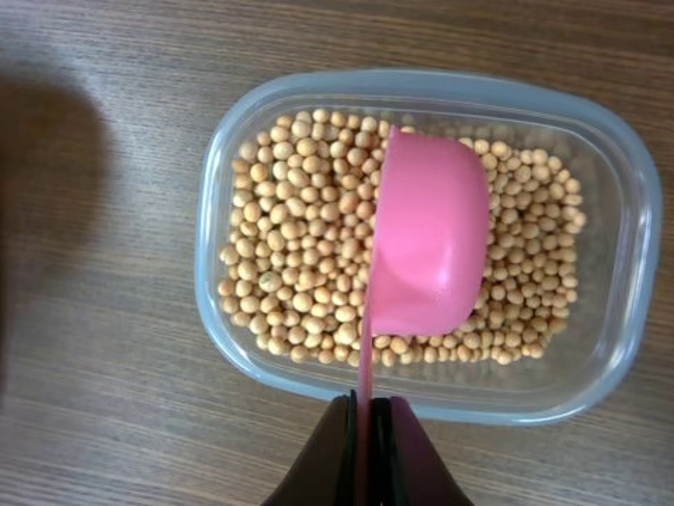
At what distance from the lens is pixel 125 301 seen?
10.29 inches

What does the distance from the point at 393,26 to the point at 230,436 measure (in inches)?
9.18

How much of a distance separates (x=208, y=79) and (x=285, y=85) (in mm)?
100

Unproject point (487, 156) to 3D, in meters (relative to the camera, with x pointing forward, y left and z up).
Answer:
(0.184, -0.063, 0.040)

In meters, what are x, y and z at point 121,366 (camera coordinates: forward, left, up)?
(0.265, 0.121, -0.064)

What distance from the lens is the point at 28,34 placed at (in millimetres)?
258

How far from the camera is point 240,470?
0.845 ft

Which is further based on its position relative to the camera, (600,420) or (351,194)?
(600,420)

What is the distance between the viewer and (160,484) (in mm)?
267

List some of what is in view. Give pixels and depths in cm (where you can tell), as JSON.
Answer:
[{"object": "clear tub", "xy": [635, 267]}, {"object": "pink scoop", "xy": [427, 231]}, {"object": "beans", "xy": [294, 241], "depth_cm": 17.4}]

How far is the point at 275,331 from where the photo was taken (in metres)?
0.176

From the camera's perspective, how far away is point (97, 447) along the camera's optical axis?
273mm

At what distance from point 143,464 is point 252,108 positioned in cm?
21.7

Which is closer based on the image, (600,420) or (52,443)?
(600,420)

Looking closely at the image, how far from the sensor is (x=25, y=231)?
269 millimetres

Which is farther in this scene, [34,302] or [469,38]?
[34,302]

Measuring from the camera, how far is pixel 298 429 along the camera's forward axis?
249mm
